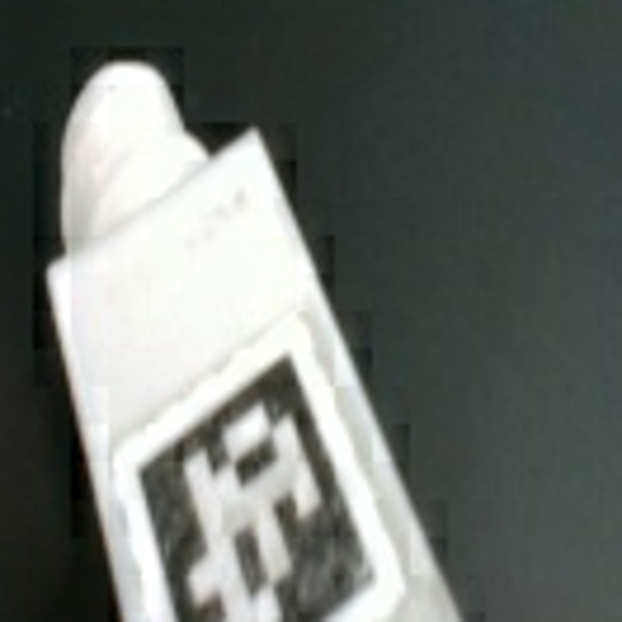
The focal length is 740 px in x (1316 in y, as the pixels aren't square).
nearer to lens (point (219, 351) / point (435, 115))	point (219, 351)
